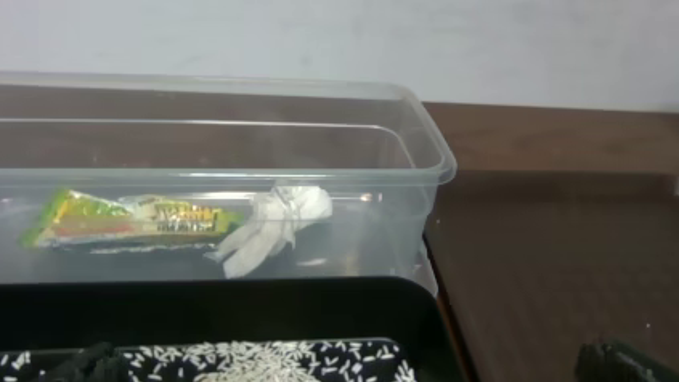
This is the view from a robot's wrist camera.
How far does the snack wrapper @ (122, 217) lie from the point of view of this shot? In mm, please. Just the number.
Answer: 271
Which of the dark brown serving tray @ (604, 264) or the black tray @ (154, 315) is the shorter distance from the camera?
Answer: black tray
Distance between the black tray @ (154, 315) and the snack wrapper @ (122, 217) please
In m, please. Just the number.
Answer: 0.056
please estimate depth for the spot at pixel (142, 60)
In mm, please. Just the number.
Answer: 564
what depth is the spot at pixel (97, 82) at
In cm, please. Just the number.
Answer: 35.9
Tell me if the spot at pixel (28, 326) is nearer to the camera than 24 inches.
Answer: Yes.
